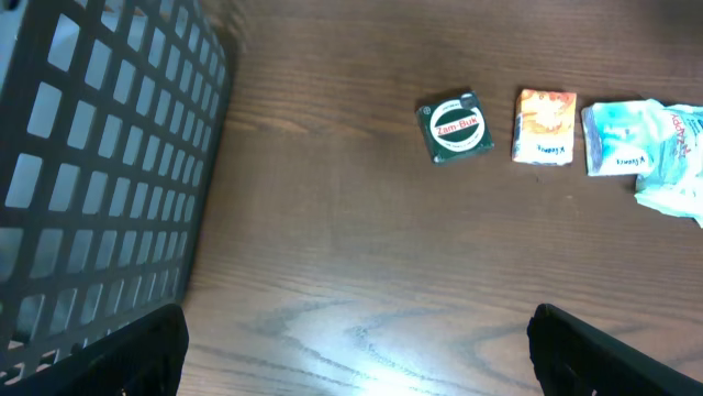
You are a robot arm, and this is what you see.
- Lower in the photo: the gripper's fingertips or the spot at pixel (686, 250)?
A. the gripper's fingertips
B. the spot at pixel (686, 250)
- A.
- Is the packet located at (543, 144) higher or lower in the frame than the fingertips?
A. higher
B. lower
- A.
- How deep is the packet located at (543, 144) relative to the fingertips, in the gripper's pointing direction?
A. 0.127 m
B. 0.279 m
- B.
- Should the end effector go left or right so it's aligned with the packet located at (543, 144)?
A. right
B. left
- A.
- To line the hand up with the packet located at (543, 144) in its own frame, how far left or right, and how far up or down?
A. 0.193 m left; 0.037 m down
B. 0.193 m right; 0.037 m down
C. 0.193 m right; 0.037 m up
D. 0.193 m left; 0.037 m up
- B.
